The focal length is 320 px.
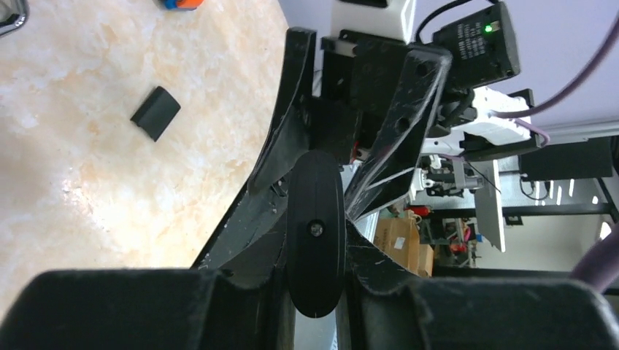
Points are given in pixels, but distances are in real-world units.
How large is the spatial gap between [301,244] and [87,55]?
0.380 metres

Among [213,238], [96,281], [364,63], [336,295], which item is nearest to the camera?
[96,281]

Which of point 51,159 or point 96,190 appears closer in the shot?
point 51,159

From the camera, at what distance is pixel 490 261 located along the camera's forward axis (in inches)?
184.16

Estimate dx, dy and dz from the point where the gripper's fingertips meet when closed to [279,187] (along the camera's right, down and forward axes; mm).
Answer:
(-68, 5, 467)

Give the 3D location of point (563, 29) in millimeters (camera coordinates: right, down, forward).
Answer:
(514, -300, 643)

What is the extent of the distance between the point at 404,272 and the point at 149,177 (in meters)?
0.379

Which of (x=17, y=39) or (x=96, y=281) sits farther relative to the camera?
(x=17, y=39)

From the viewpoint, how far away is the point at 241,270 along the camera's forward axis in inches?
3.14

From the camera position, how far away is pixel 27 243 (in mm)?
276

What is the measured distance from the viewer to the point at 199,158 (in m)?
0.459

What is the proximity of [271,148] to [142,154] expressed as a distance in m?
0.241

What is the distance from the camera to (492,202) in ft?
3.292

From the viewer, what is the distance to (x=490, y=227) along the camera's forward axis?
1043mm

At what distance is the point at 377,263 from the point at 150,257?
368 mm

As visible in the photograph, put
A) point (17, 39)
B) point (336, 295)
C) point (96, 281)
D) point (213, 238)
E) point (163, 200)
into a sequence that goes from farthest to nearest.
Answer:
1. point (213, 238)
2. point (163, 200)
3. point (17, 39)
4. point (336, 295)
5. point (96, 281)

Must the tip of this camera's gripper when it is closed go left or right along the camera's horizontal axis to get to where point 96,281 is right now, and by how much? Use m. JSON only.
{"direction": "left", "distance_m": 0.024}

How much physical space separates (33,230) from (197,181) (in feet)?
0.641

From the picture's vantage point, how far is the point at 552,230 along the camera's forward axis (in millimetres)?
4428

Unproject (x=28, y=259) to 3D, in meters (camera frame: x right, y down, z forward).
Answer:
(-0.253, 0.075, 0.275)

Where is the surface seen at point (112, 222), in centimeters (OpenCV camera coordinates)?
(-22.1, 5.1, 34.2)

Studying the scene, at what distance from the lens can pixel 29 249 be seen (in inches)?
10.89

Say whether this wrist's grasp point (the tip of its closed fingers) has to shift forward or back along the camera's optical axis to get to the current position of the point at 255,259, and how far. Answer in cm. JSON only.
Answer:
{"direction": "back", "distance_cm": 6.0}

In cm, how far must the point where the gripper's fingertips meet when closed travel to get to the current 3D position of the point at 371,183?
6.7

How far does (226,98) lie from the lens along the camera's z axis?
52.2cm

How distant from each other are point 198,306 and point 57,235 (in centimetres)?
35.3
